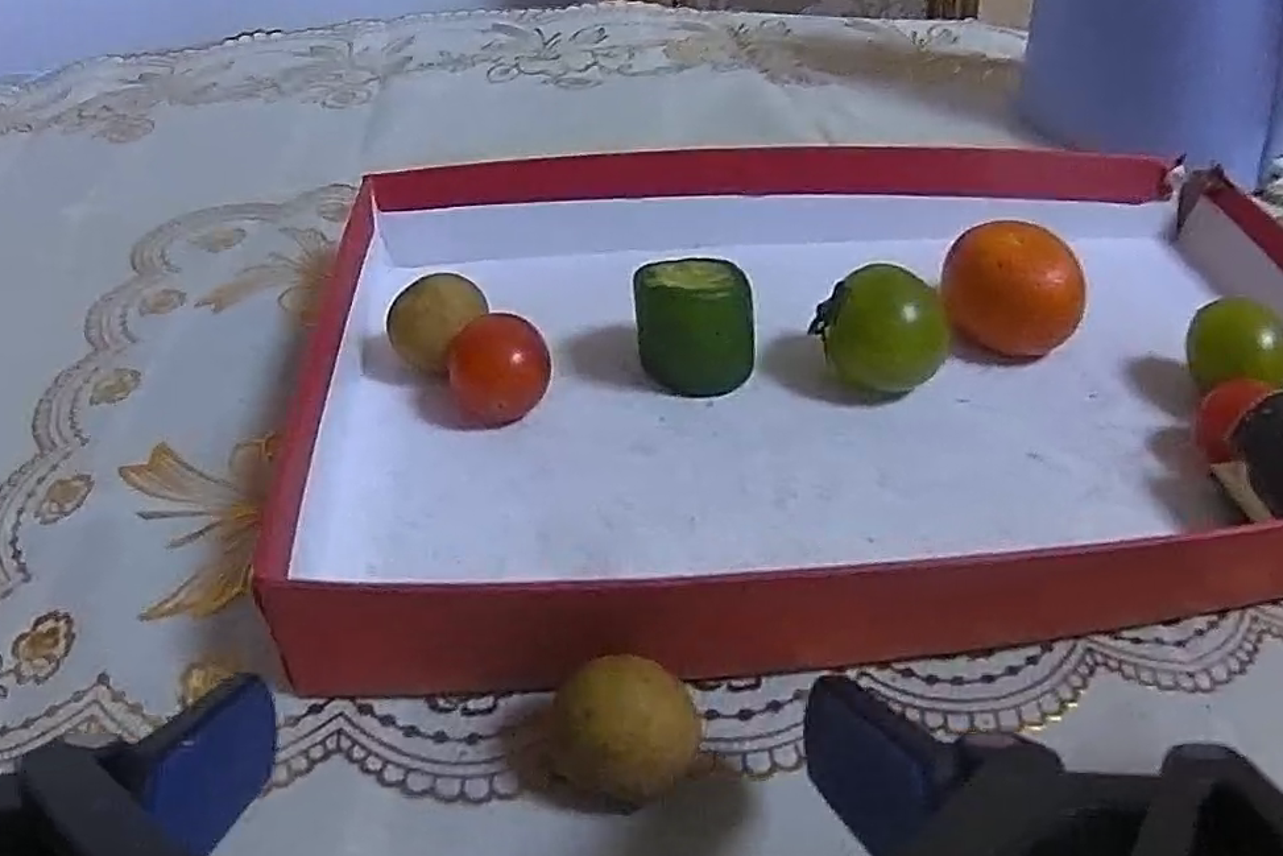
Printed on a clear overhead transparency and flipped over, which side of the green tomato seen at (882,326) would the red tomato seen at (501,355) show up on, left or right?
Options: left | right
right
Should someone behind the camera, looking the same way, grab the orange fruit seen at (1014,278) with their right or left hand if they want to reach across their body?
Options: left | right
left
If a pointer moved straight across the picture from right to left, would it pass the red tomato seen at (501,355) before the green tomato seen at (882,326)?
Options: yes | no
no
If the orange fruit seen at (1014,278) were slid straight up to the top edge of the photo, would it still be in the right half?
Options: yes | no
yes
Trimming the image from the bottom edge upward, which of the yellowish fruit seen at (625,724) or the orange fruit seen at (1014,278) stays visible longer?
Options: the orange fruit | the yellowish fruit
the orange fruit
If you rotated this photo by 180 degrees, would the green tomato seen at (882,326) be the lower of the two, compared with the yellowish fruit seen at (625,724)?
Options: yes | no
yes
